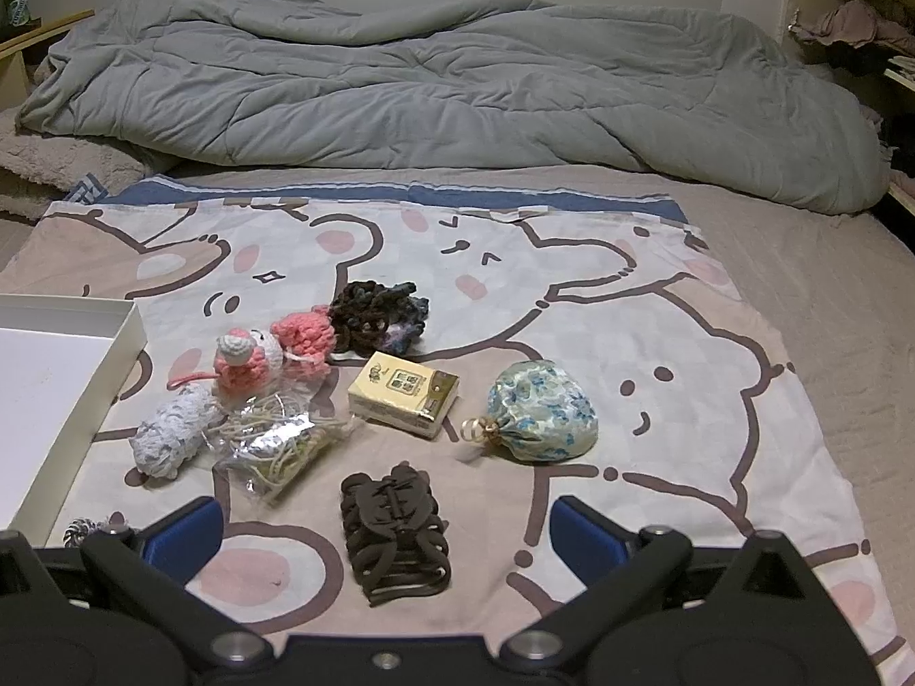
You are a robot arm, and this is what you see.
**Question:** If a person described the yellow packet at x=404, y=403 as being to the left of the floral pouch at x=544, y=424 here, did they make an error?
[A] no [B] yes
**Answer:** A

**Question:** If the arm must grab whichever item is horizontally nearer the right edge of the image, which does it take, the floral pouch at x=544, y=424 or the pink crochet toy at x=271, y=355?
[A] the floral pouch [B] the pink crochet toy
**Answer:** A

